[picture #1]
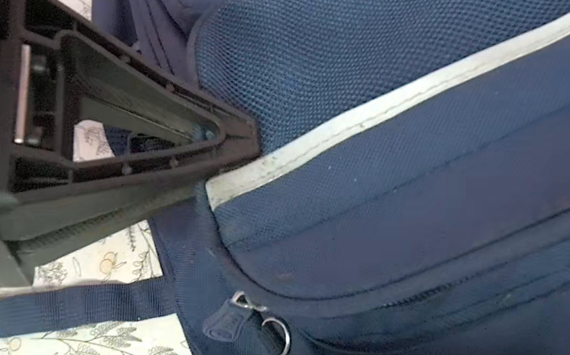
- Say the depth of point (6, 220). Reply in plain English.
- I'd estimate 11.9 centimetres.
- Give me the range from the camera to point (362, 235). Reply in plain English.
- 14.2 centimetres or so.
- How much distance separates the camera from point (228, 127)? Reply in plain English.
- Estimated at 15.7 centimetres.
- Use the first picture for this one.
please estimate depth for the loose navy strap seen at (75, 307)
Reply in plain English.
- It's about 28.2 centimetres away.
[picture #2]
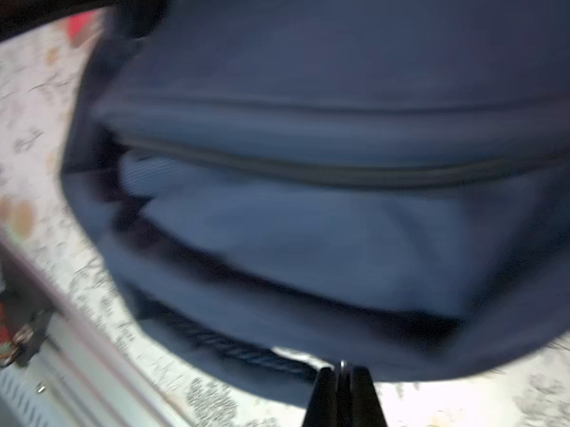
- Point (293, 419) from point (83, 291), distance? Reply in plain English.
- It's about 23.5 centimetres.
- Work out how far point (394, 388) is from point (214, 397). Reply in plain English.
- Looks like 14.2 centimetres.
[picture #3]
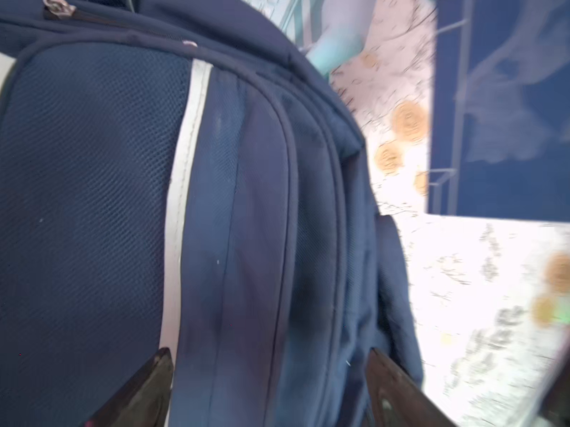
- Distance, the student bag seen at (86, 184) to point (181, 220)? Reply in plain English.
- About 5.3 centimetres.
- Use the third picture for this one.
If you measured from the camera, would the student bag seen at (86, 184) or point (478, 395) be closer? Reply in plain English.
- The student bag seen at (86, 184).
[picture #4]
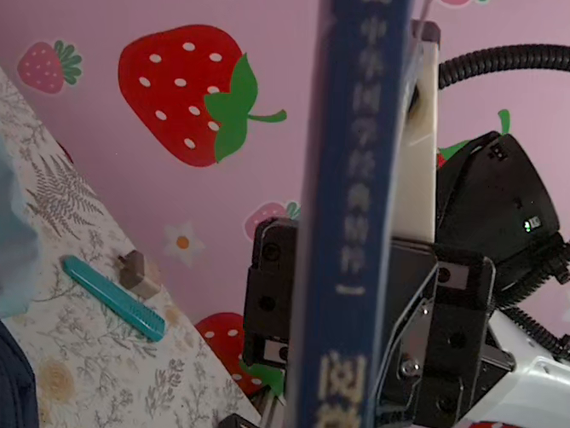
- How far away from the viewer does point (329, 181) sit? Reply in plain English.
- About 6.2 centimetres.
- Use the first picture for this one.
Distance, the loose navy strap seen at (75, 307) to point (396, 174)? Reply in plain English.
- Just about 22.7 centimetres.
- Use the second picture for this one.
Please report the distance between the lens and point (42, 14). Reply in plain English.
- The camera is 9.2 centimetres from point (42, 14).
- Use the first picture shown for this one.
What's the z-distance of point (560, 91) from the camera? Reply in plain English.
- Estimated at 14.0 centimetres.
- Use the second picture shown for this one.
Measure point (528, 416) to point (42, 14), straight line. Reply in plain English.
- 24.8 centimetres
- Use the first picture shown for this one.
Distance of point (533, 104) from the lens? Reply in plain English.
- 14.1 centimetres, roughly.
